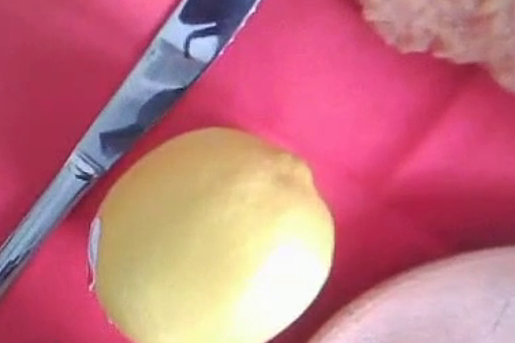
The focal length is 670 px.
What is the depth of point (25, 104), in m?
0.197
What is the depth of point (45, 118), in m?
0.197
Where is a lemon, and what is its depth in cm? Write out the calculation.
Pixel: (212, 237)
Endpoints: (100, 300), (317, 191)
Span in pixels = sqrt((317 - 100)**2 + (300 - 191)**2) = 243 px
Real span ~ 5.9 cm
Depth = focal length * real span / span in pixels = 670 * 5.9 / 243 = 16.3 cm
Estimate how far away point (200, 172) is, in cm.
15.8
